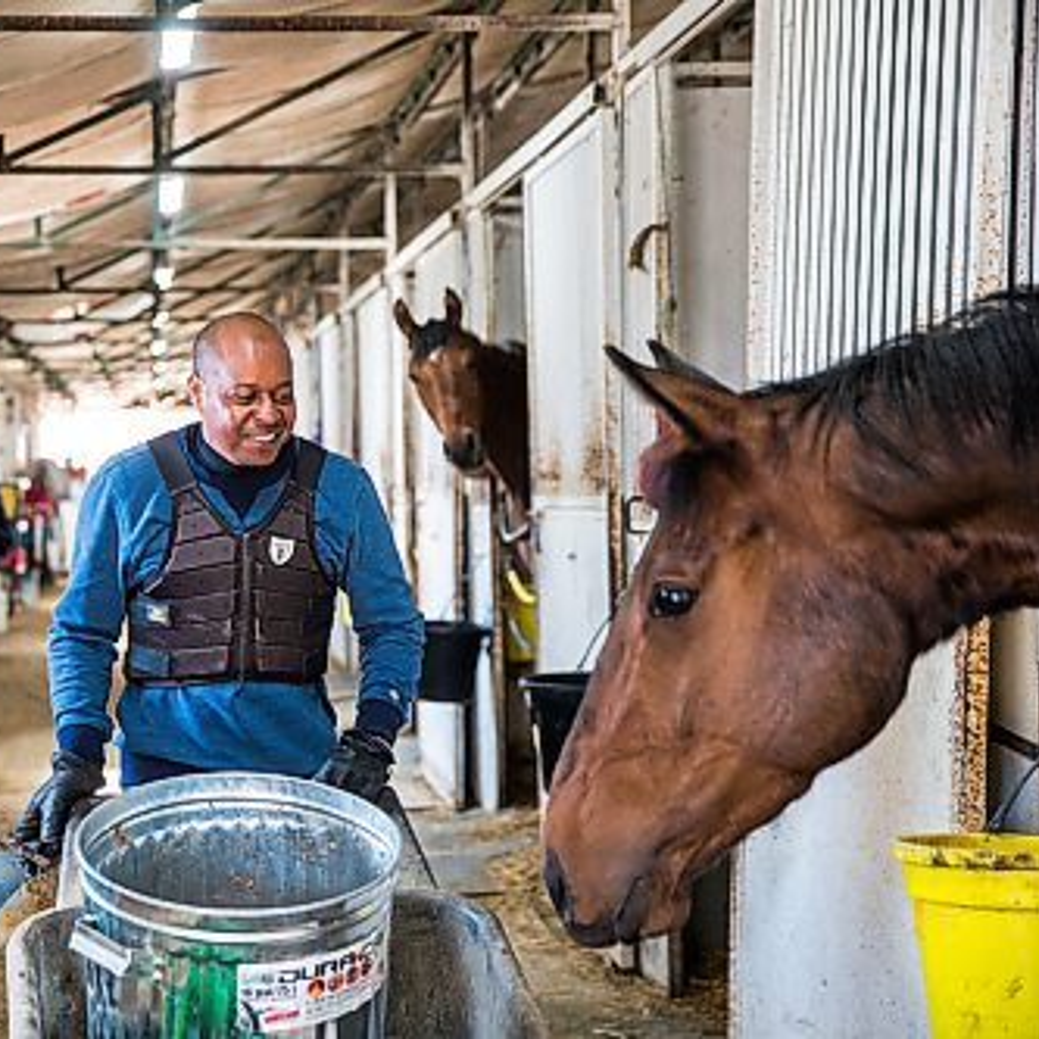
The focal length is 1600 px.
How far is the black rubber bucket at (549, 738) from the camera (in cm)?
400.8
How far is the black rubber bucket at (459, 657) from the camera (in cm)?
612.5
